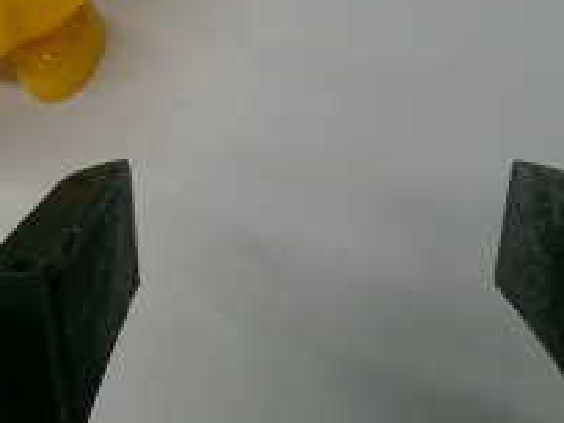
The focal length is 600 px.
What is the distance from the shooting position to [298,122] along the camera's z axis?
0.186m

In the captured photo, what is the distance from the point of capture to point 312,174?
175mm

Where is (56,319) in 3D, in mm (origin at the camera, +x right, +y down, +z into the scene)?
(-27, 13, 72)

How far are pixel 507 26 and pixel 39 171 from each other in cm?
16.0

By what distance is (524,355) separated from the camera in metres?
0.139

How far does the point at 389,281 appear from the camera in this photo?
154mm

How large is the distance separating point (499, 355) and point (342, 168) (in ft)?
0.215

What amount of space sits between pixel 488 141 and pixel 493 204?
0.067 feet

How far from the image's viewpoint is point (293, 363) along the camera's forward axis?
149 mm

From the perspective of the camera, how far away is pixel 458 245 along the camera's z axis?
15.5 centimetres

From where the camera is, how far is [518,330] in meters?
0.142

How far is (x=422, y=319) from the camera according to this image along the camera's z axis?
5.82 inches

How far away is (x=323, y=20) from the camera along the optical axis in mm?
206

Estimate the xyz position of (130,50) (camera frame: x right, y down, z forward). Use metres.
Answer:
(-0.057, -0.060, 0.220)

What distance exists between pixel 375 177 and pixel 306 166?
0.021 metres

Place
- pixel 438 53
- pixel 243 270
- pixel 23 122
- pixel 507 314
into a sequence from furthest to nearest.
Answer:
pixel 23 122
pixel 438 53
pixel 243 270
pixel 507 314

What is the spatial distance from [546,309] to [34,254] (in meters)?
0.073

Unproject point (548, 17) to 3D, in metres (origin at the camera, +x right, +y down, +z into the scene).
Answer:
(0.084, -0.061, 0.186)

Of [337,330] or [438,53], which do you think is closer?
[337,330]

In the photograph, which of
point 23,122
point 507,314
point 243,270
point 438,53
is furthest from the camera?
point 23,122

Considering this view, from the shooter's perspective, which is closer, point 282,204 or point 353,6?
point 282,204

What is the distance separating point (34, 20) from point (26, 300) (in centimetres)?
14.2

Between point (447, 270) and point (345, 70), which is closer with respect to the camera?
point (447, 270)
